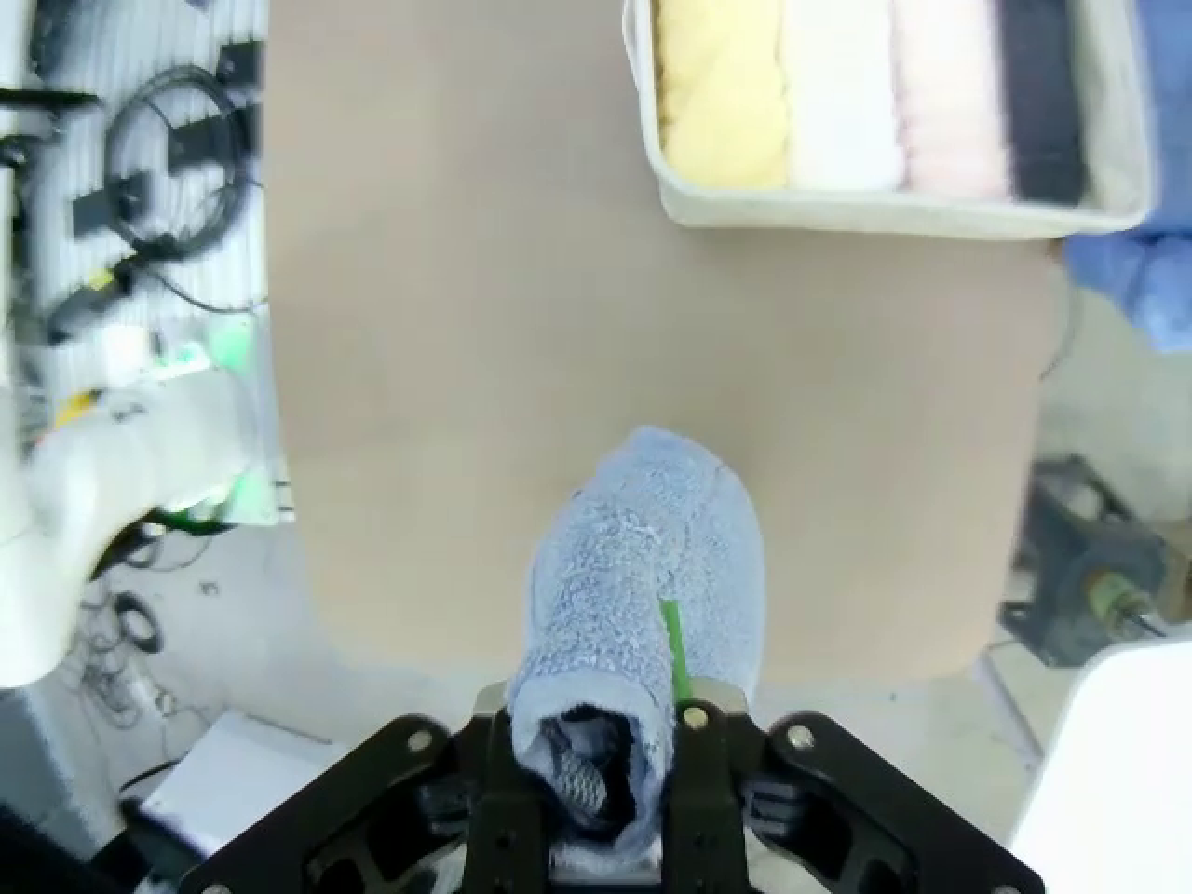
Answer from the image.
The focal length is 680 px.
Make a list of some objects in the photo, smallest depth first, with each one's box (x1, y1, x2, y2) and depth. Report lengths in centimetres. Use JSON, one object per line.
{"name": "white fabric storage bin", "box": [622, 0, 1155, 240], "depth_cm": 25.8}
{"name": "pink folded towel", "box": [894, 0, 1011, 199], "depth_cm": 30.6}
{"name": "white folded towel", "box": [780, 0, 905, 192], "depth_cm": 31.6}
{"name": "yellow folded towel", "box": [657, 0, 790, 190], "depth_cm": 33.0}
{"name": "coiled black cable", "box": [102, 65, 253, 263], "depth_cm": 60.3}
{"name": "white box", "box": [140, 711, 348, 857], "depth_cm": 164.6}

